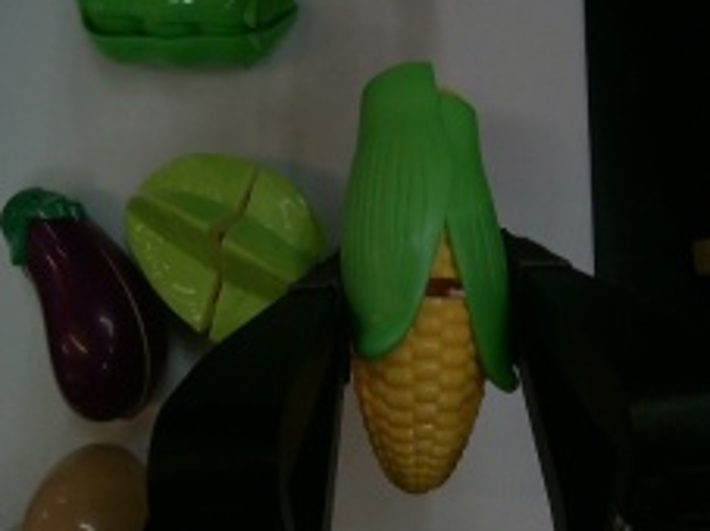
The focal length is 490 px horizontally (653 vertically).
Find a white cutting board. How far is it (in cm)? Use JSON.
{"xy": [495, 7], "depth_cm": 20.0}
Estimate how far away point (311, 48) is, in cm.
19.2
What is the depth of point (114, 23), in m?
0.168
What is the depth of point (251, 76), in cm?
18.8
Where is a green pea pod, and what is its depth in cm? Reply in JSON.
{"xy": [136, 7], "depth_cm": 16.6}
